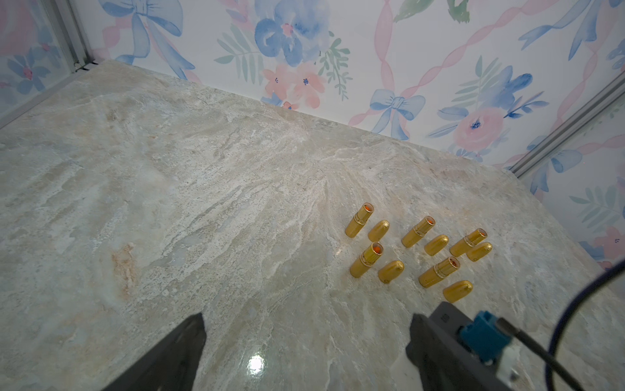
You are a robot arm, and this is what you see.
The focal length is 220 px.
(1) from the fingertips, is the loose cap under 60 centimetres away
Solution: Yep.
